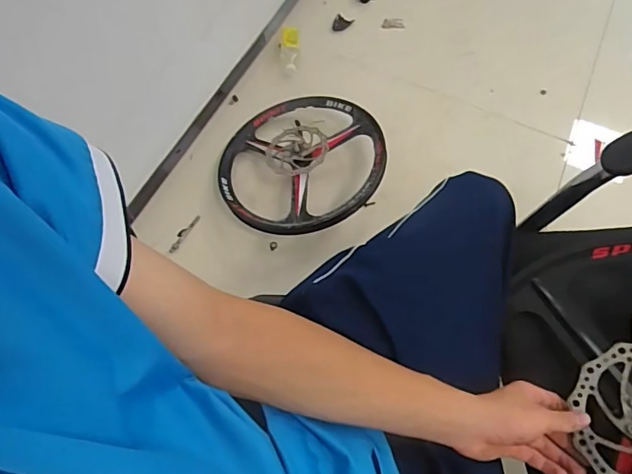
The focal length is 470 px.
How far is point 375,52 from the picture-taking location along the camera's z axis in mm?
1392

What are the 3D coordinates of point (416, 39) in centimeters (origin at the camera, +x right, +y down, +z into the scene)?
(31.1, -61.1, 143.3)

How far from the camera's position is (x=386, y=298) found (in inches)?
21.94

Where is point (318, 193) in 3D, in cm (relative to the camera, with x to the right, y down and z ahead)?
(0.8, -11.6, 126.2)

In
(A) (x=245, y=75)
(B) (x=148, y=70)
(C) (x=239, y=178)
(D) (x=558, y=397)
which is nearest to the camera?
(D) (x=558, y=397)

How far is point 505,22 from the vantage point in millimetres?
1450

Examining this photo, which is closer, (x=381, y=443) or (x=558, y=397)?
(x=381, y=443)

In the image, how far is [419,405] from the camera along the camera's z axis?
0.422 metres

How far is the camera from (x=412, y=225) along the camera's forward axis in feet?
1.917

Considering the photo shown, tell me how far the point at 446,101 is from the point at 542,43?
1.287 ft

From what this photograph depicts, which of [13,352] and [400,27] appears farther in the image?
[400,27]

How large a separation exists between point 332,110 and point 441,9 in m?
0.592

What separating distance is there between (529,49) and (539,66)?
0.072 metres

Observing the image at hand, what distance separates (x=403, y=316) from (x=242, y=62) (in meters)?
1.021

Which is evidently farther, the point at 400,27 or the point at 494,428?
the point at 400,27

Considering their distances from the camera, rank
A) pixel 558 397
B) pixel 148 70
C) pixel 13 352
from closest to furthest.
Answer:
1. pixel 13 352
2. pixel 558 397
3. pixel 148 70

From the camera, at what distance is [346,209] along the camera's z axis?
104.9 cm

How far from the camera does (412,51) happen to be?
1408mm

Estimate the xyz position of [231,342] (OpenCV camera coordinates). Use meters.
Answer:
(-0.063, 0.081, 0.361)

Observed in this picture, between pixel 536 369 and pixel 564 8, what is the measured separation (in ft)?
4.608

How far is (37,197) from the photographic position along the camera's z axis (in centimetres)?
24.6

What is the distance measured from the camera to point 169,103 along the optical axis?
3.599 ft

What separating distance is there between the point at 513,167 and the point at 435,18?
58.4 centimetres
